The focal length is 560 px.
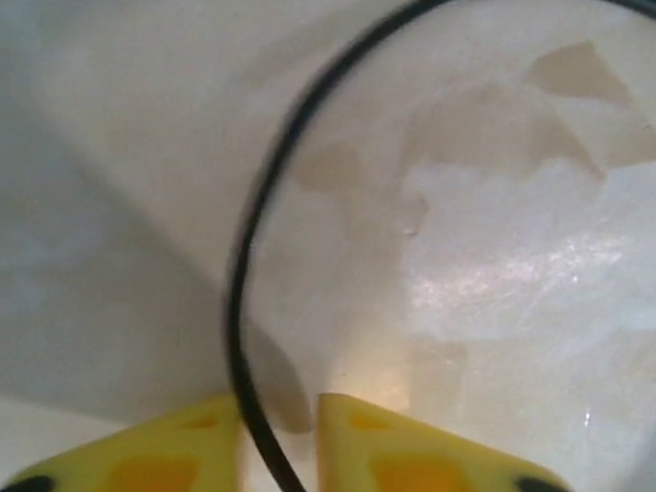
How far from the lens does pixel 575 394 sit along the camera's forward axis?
10.1cm

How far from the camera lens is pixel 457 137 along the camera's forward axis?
81 mm

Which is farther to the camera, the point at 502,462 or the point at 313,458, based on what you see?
the point at 313,458

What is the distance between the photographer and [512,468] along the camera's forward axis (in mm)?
70

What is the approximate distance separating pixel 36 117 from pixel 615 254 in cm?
8.9

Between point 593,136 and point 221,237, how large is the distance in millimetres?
56

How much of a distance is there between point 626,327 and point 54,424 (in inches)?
3.78

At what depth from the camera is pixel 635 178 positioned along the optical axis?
87 mm

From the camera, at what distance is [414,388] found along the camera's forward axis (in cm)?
9.7

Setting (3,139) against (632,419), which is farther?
(632,419)

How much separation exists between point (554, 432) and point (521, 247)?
37 millimetres

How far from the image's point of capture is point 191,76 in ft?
0.240

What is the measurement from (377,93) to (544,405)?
6.2 cm

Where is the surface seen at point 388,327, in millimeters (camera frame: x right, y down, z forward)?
(9, 13, 92)

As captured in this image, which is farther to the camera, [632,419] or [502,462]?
[632,419]

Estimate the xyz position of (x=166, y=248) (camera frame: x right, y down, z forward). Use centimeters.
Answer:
(-2.4, 0.0, 8.2)

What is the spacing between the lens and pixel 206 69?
0.239ft

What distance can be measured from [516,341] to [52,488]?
0.235 ft

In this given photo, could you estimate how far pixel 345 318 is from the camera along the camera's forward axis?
0.295ft

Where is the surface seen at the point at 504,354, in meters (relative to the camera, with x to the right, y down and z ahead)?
(0.029, 0.018, 0.096)

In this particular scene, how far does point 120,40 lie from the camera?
70 millimetres
